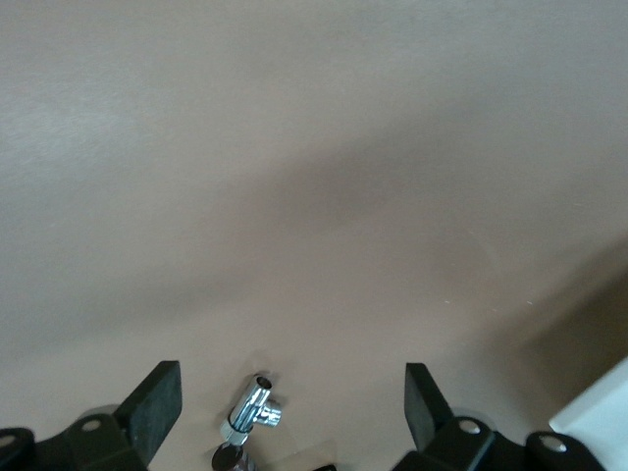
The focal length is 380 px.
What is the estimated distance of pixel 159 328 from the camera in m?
0.285

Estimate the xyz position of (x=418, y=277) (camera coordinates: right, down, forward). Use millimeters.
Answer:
(83, 31, 311)

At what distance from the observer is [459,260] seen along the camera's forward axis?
313 mm

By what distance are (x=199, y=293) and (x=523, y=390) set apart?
0.341 meters

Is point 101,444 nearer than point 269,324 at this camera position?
Yes

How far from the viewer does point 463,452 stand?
93mm

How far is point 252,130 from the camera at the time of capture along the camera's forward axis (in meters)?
0.244

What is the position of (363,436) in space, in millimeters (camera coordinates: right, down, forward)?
(46, 193, 371)

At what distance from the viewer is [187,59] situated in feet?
0.727

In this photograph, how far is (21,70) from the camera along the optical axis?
0.209 meters

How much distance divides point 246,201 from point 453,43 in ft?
0.564

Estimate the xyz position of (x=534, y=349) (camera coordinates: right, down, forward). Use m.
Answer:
(0.214, 0.108, 0.372)

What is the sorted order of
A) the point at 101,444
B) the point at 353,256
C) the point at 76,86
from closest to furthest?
1. the point at 101,444
2. the point at 76,86
3. the point at 353,256

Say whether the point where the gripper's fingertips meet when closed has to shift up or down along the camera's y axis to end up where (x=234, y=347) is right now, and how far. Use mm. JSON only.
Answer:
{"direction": "down", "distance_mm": 24}

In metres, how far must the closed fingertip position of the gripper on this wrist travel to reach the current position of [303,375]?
0.173

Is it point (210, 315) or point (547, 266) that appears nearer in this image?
point (210, 315)

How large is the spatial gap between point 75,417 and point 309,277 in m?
0.220

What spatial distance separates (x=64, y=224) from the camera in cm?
24.4

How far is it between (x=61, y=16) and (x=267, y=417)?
0.308m

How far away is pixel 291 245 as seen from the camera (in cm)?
28.0

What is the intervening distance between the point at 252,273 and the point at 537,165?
234 millimetres

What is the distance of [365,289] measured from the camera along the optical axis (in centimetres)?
30.6

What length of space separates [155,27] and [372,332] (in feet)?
0.874

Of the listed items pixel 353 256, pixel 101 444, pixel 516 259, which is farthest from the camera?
pixel 516 259

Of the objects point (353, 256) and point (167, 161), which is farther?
point (353, 256)

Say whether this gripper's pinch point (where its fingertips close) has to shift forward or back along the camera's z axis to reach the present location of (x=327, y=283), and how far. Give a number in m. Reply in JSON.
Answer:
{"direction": "forward", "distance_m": 0.133}

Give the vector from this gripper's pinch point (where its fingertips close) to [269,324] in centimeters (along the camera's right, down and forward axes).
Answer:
(-2.8, 0.5, 13.8)
